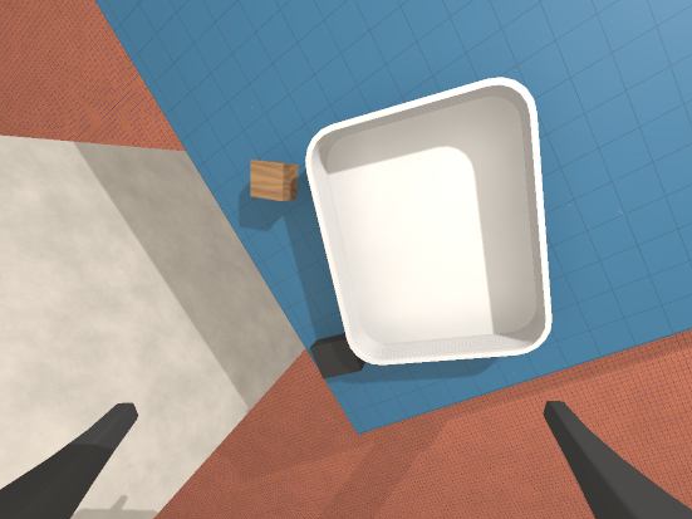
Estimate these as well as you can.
(1) Which direction and how far sideways to align the fingertips with the cube at pixel (274, 180) (mm)? Use signs: + is right.
Solution: -72
(2) Work out how far left or right the tray at pixel (437, 225) is from the claw. Answer in mm. Use signs: + is right.
Solution: 66
(3) Should the TCP slide left or right to align with the block at pixel (335, 356)?
Solution: left
(4) Would you say pixel (577, 19) is less than 200 millimeters from the gripper's fingertips?
Solution: No
(5) How does the arm need to move the fingertips, in the gripper frame, to reach pixel (407, 15) (mm)? Positive means right and down and forward.
Solution: (35, -132, 268)
(6) Is the arm lined up on pixel (361, 81), give or take 50 millimeters?
Solution: No
(7) Is the gripper going to be short of the tray at pixel (437, 225) even after moving 400 millimeters in the direction it points?
Solution: No
